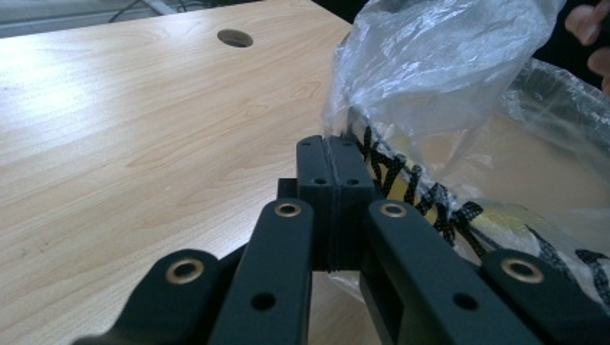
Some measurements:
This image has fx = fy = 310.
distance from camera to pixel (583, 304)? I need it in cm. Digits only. 5.2
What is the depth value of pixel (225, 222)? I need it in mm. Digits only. 237
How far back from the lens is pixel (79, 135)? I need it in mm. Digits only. 254
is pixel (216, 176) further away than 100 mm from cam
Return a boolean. true
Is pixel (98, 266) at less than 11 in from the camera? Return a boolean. true
